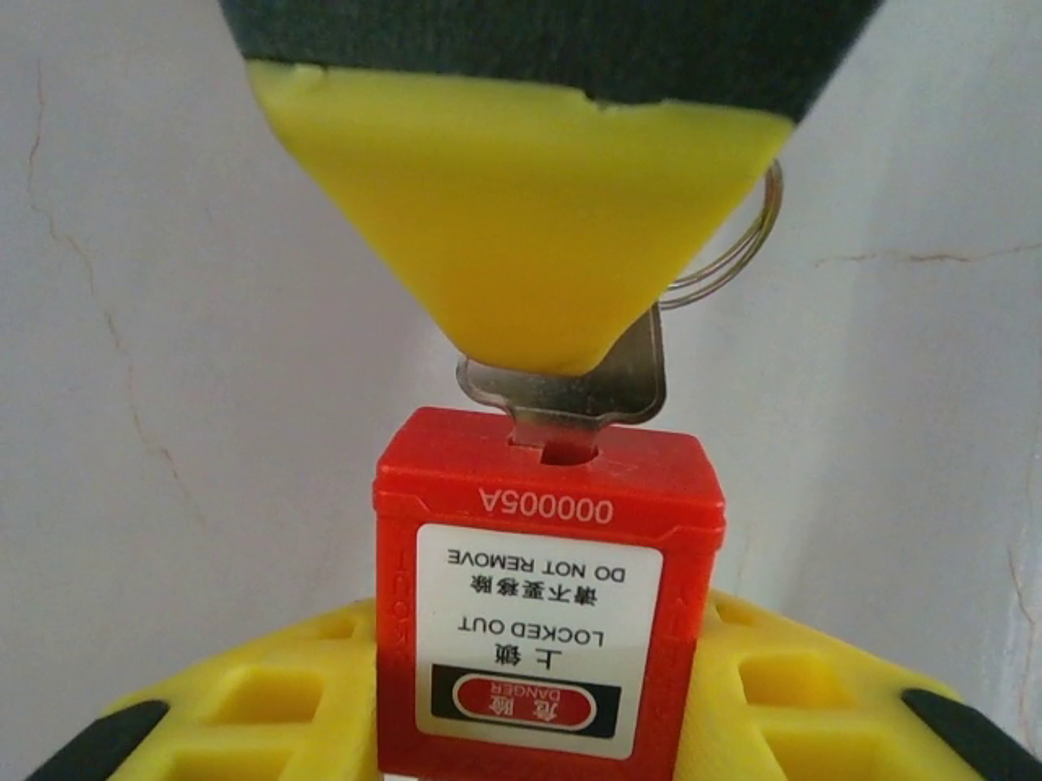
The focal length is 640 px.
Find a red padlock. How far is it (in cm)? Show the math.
Pixel: (544, 586)
Opposite edges: (378, 594), (705, 594)
Span in the image = 705 - 378 = 327 px
Physical span ~ 3.7 cm
Depth = focal length * physical span / span in the image = 640 * 3.7 / 327 = 7.2 cm
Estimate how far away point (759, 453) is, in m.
0.177
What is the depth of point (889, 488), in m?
0.166
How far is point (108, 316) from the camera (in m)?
0.255
